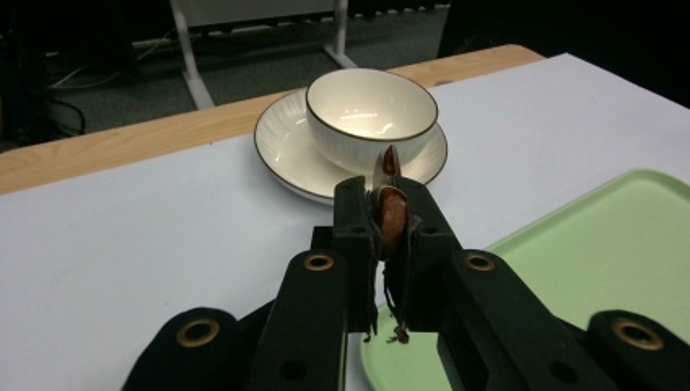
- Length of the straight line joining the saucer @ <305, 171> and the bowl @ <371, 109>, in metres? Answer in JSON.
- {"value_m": 0.089}
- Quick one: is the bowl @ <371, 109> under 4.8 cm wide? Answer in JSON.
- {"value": false}
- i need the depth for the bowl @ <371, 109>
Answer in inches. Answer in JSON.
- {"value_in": 13.5}
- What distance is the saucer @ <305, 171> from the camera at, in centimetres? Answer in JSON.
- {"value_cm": 33.1}
